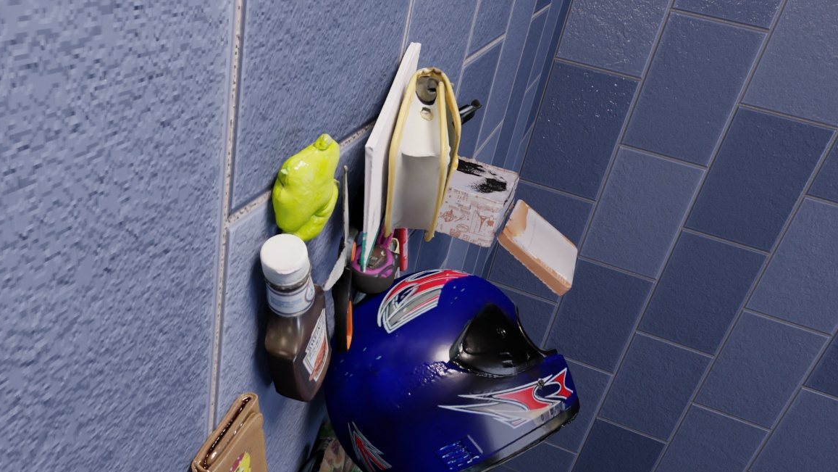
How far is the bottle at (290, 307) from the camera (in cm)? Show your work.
Opposite edges: (291, 234), (300, 401)
Real size across the view ≈ 14.4 cm
Size in pixels = √((300 - 291)² + (401 - 234)²) = 167 px
Focal length ≈ 660 px
Depth = focal length × real size / size in pixels = 660 × 14.4 / 167 = 56.9 cm
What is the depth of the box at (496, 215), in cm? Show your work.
Opposite edges: (447, 187), (577, 255)
Real size across the view ≈ 22.8 cm
Size in pixels = √((577 - 447)² + (255 - 187)²) = 147 px
Depth = focal length × real size / size in pixels = 660 × 22.8 / 147 = 102.4 cm
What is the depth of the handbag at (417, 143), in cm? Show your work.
Opposite edges: (435, 67), (414, 229)
Real size across the view ≈ 17.3 cm
Size in pixels = √((435 - 414)² + (229 - 67)²) = 163 px
Depth = focal length × real size / size in pixels = 660 × 17.3 / 163 = 70.0 cm
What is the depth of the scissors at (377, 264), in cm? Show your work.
Opposite edges: (376, 233), (376, 295)
Real size across the view ≈ 7.8 cm
Size in pixels = 295 - 233 = 62 px
Depth = focal length × real size / size in pixels = 660 × 7.8 / 62 = 83.0 cm
